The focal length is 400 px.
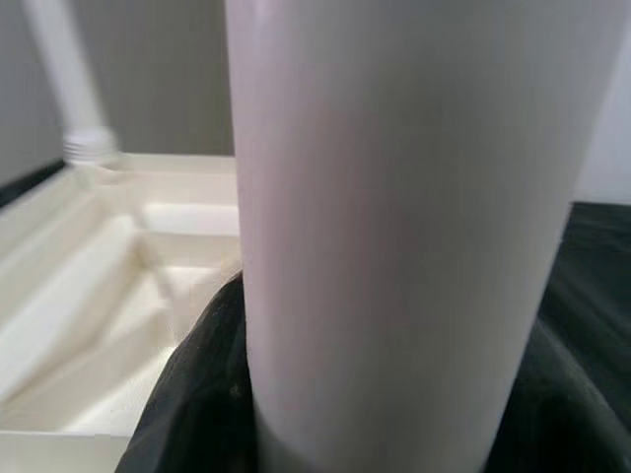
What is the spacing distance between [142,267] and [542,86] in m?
0.305

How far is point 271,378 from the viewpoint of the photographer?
2.21 inches

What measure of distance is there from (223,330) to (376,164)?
3.6 cm

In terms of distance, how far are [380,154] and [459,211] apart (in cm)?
1.3

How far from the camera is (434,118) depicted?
46 mm

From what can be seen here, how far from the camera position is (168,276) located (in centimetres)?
30.0

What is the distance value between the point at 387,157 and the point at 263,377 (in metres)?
0.035

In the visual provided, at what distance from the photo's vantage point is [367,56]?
45mm

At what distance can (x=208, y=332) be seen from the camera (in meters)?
0.064

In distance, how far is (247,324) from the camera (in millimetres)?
60

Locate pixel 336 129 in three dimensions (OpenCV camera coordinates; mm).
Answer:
(3, -12, 48)

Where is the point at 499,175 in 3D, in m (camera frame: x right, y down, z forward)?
(0.023, -0.007, 0.049)

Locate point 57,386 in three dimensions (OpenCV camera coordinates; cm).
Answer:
(-14.5, 8.8, 22.5)

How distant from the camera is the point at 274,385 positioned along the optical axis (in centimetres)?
5.6

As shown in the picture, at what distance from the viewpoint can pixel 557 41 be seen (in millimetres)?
44

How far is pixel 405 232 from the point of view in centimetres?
5.1
